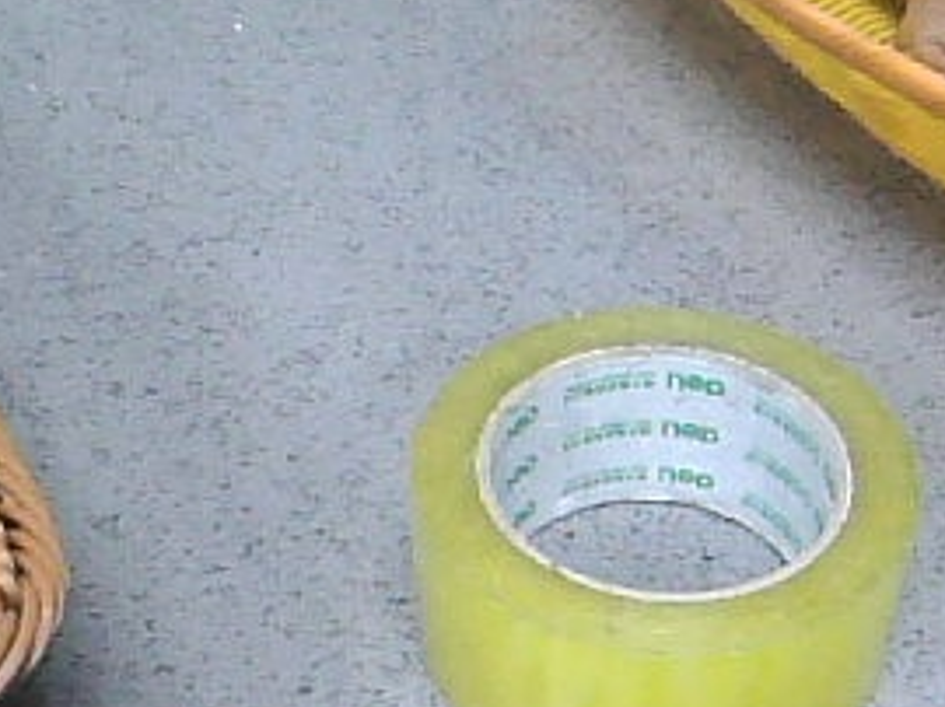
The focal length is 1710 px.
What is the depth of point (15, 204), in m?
0.504
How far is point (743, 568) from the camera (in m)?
0.420
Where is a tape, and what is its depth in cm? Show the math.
Location: (624, 691)
Opposite edges: (418, 553), (908, 553)
Size in pixels = 908 − 418 = 490 px
Actual size ≈ 10.2 cm
Distance from the camera = focal length × actual size / size in pixels = 1710 × 10.2 / 490 = 35.6 cm
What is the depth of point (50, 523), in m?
0.322
